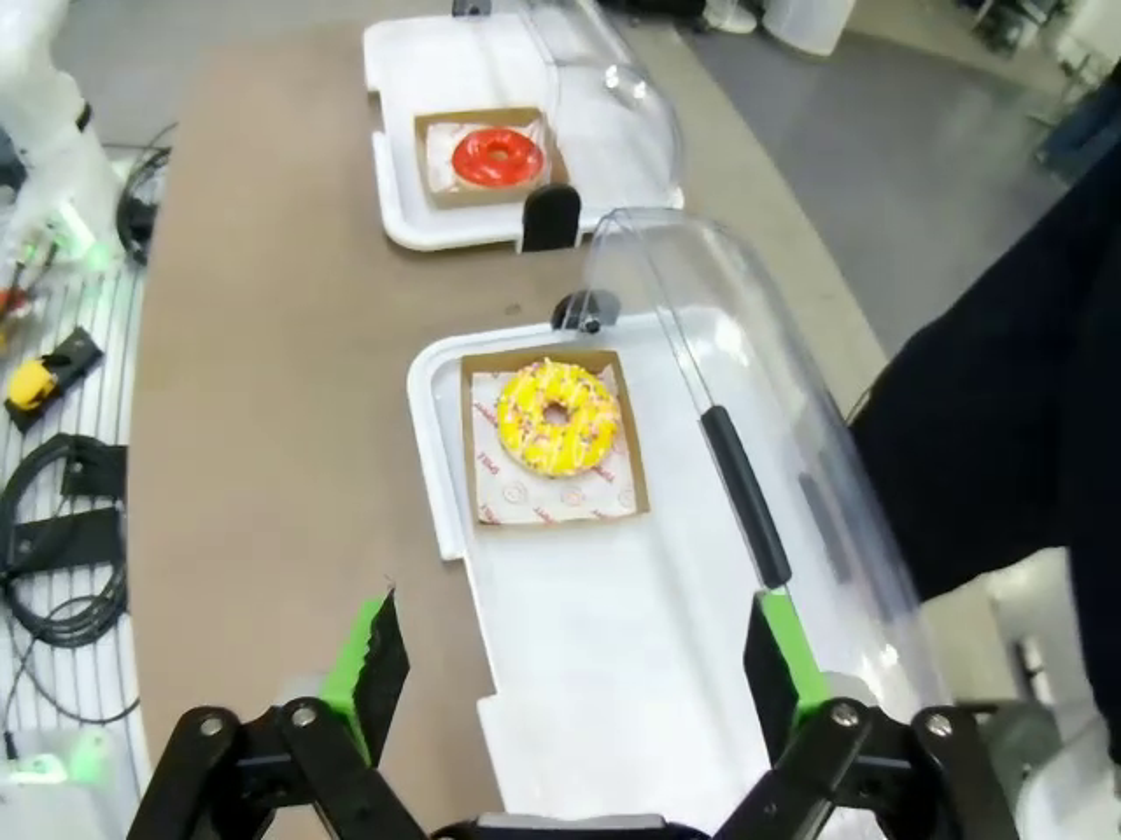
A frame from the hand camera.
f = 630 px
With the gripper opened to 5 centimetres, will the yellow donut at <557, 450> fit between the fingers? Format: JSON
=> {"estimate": false}
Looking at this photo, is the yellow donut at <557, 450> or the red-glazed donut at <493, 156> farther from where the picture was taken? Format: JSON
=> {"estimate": "red-glazed donut"}
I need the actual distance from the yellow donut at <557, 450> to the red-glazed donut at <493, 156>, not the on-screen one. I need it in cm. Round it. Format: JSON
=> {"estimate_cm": 33}
